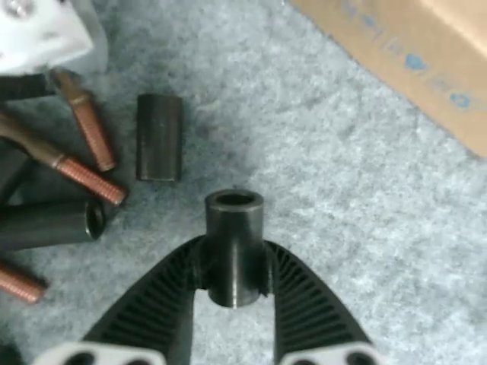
If this photo were rotated 180 degrees, which side would the copper-coloured hex-head bolt at pixel x=80, y=100 be on, left or right?
A) left
B) right
B
If the robot shifts sideways to the camera's left, does it go toward or away from the copper-coloured hex-head bolt at pixel x=80, y=100?
A) toward
B) away from
A
